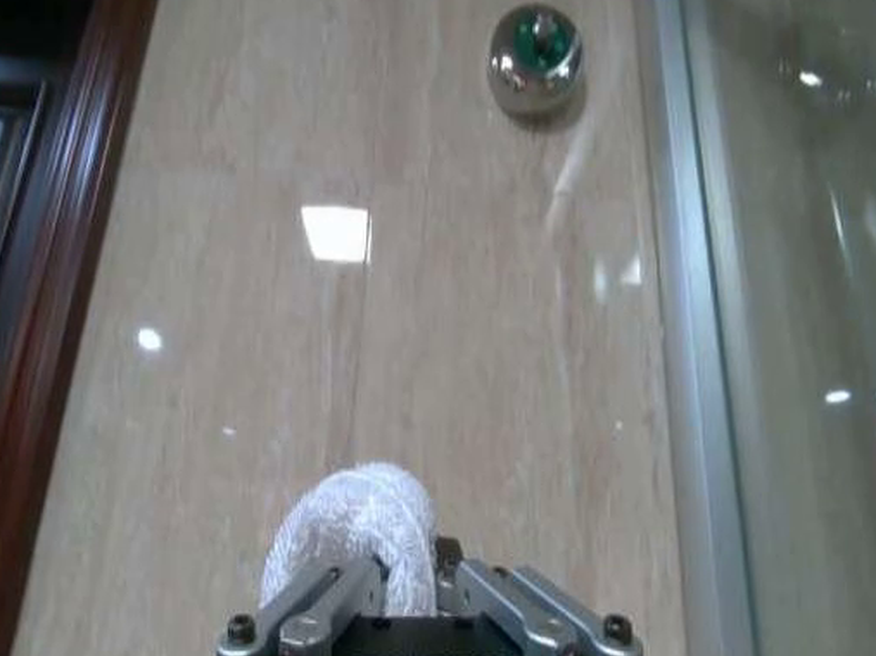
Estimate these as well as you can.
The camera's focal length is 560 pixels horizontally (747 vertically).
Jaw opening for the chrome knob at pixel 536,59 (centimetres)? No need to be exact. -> 8
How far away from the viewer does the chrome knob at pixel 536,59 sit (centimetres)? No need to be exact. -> 51
